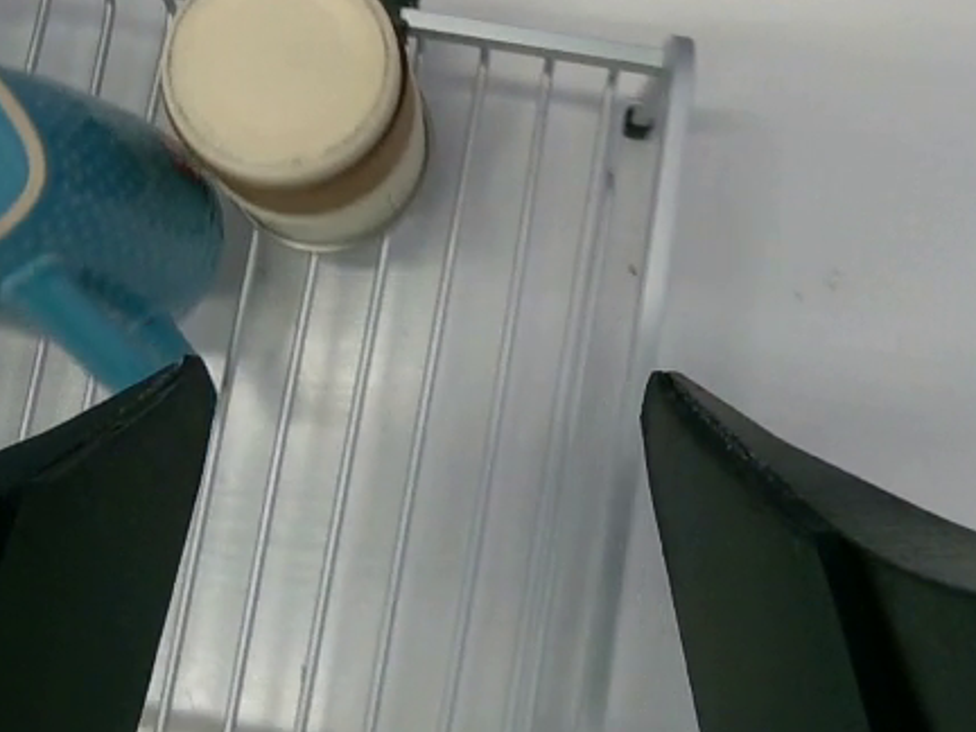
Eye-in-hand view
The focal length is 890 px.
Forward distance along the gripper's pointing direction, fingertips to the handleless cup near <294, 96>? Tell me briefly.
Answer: Still 10.5 cm.
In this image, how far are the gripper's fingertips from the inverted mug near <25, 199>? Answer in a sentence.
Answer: The gap is 12.3 cm.
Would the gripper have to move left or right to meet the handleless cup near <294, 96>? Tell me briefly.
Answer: Confirmed: left.
